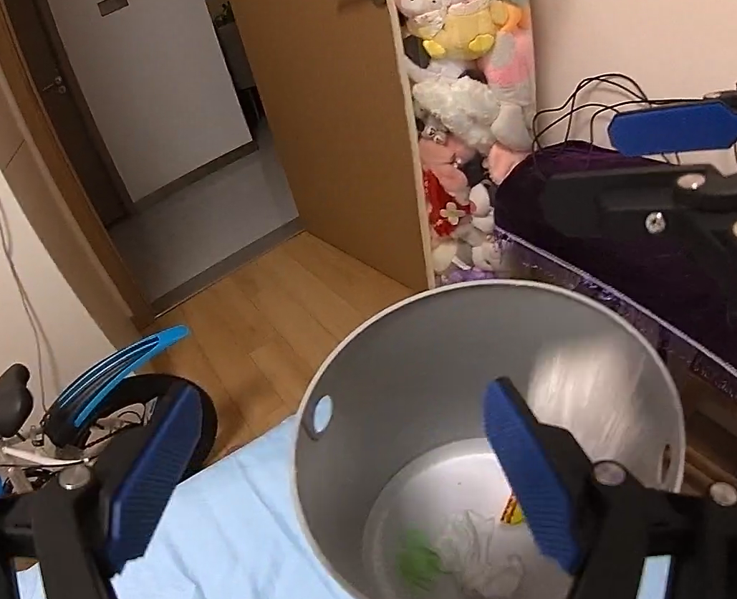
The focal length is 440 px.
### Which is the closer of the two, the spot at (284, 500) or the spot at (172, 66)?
spot at (284, 500)

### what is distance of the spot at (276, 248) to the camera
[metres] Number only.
1.84

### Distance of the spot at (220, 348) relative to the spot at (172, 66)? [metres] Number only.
1.88

